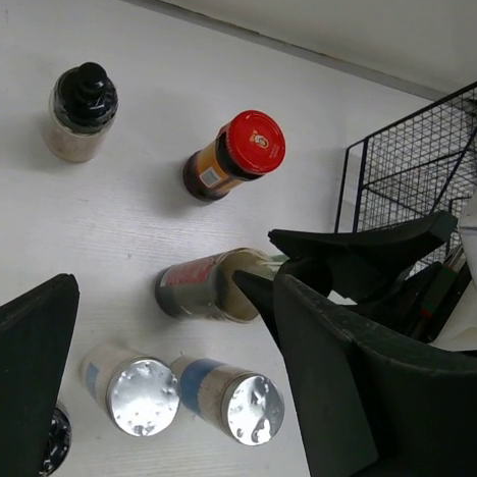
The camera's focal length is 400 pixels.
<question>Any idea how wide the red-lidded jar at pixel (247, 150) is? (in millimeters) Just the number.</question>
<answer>55</answer>
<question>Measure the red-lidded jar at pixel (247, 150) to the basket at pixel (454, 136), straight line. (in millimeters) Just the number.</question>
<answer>579</answer>
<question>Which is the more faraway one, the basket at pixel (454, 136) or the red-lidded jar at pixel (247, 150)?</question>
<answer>basket</answer>
